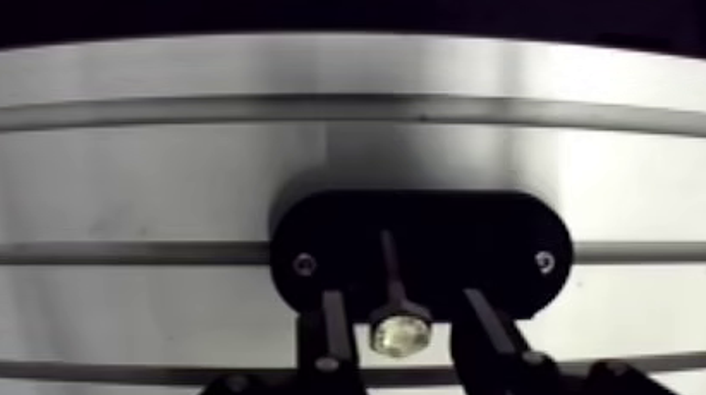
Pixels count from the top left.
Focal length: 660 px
1. Depth to the spot at pixel (79, 91), please.
20.2 cm
2. Estimate the camera's range to the spot at pixel (696, 170).
22.6 cm
3. What distance separates the spot at pixel (119, 139) from the spot at pixel (631, 236)?
18.6 cm
4. For this image, determine the depth of the spot at pixel (538, 109).
22.1 cm
5. What is the direct line distance between the spot at pixel (650, 64) and the spot at pixel (79, 91)?
19.5 cm
6. Find the real distance, not the image one, between the spot at pixel (538, 109) and the spot at pixel (696, 170).
6.9 cm
